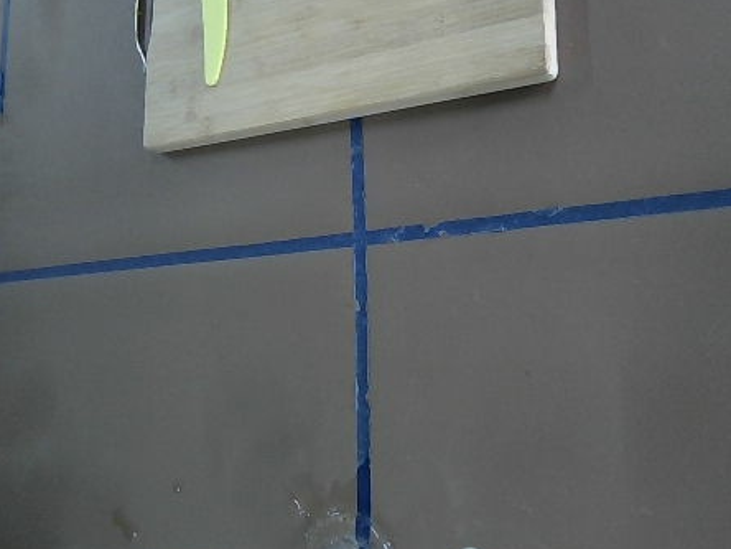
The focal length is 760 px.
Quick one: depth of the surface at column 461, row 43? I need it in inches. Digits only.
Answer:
18.1
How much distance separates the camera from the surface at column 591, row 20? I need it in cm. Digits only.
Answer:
43.4
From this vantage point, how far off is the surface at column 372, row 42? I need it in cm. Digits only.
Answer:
49.4
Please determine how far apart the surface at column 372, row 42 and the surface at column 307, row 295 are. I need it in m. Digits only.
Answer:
0.177
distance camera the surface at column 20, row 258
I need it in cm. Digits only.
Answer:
69.7
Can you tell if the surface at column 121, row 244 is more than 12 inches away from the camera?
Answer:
Yes
